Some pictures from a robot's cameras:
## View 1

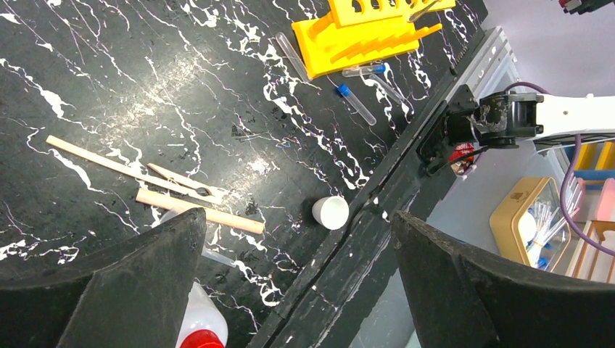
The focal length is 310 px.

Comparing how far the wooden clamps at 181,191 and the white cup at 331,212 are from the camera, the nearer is the wooden clamps.
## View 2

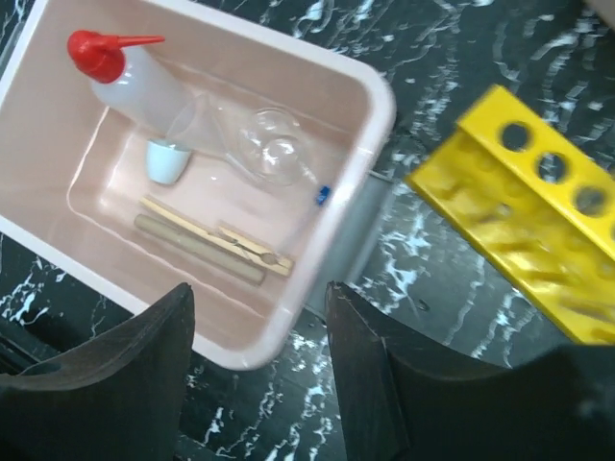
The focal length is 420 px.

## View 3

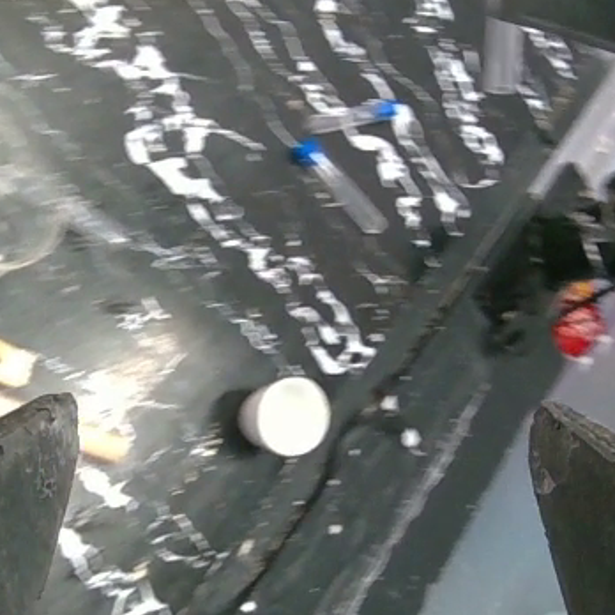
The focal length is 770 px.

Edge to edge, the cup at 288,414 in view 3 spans 52 mm.
